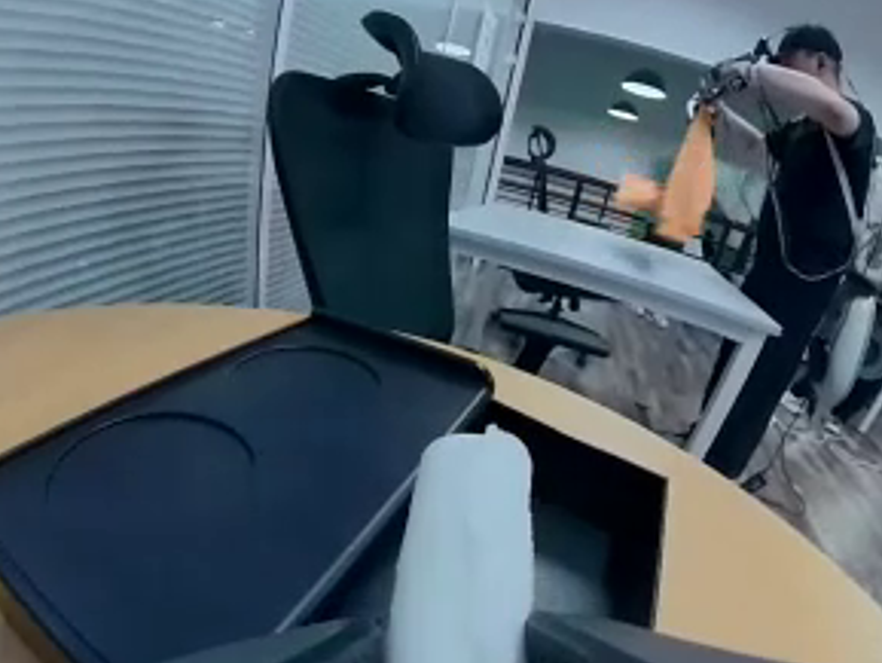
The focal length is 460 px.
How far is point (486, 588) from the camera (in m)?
0.10
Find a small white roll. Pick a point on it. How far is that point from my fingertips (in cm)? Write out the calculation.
Where the fingertips would meet: pixel (476, 609), depth: about 11.0 cm
Small white roll: pixel (465, 582), depth: about 10.1 cm
Forward = object depth - fingertip depth = 10.1 - 11.0 = -0.9 cm
Right of the fingertips: about -0.3 cm
Down from the fingertips: about -1.1 cm
Straight-line distance = sqrt(forward^2 + right^2 + down^2) = sqrt((-0.9)^2 + (-0.3)^2 + (-1.1)^2) = 1.5 cm
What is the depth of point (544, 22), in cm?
306.8
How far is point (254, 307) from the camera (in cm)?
101.0
